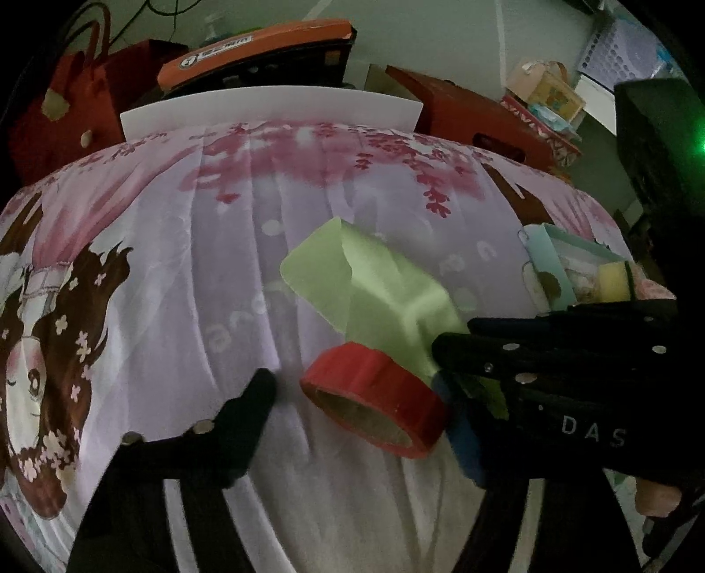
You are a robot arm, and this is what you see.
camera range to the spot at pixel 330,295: 144 millimetres
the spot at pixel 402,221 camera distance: 190 millimetres
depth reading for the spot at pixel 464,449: 69 millimetres
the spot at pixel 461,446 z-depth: 72 millimetres
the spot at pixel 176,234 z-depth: 145 millimetres
